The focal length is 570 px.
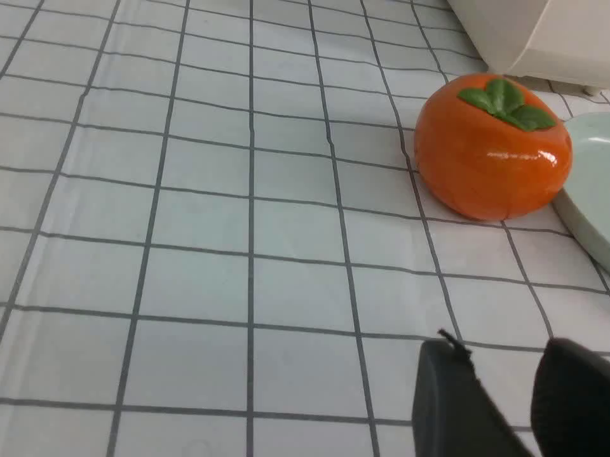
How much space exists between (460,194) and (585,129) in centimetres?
16.2

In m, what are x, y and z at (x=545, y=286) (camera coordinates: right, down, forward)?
(0.122, 0.030, 0.298)

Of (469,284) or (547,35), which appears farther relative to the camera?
(547,35)

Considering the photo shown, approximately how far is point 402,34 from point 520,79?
97 millimetres

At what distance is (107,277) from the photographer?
23.8 cm

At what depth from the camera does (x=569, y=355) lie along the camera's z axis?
0.11 metres

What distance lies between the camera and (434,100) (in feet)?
0.99

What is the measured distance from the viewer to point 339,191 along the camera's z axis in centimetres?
31.2

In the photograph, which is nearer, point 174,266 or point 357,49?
point 174,266

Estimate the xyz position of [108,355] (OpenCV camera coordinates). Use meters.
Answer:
(-0.074, 0.048, 0.214)

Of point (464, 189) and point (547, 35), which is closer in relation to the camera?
point (464, 189)

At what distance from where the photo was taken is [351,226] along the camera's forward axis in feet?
0.97

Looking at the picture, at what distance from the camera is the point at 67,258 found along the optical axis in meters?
0.24

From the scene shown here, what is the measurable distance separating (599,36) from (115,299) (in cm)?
36.3

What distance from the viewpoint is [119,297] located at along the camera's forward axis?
0.23 meters

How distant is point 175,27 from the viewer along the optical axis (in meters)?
0.40

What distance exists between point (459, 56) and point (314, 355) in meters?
0.31

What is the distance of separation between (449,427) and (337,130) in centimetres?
27.9

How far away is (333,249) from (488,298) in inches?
3.09

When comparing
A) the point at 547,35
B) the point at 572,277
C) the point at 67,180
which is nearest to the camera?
the point at 67,180

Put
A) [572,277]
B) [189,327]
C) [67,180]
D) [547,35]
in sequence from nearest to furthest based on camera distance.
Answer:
[189,327] → [67,180] → [572,277] → [547,35]

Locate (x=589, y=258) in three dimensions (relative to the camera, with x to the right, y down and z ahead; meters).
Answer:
(0.155, 0.016, 0.322)

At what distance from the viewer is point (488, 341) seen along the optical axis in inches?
10.38
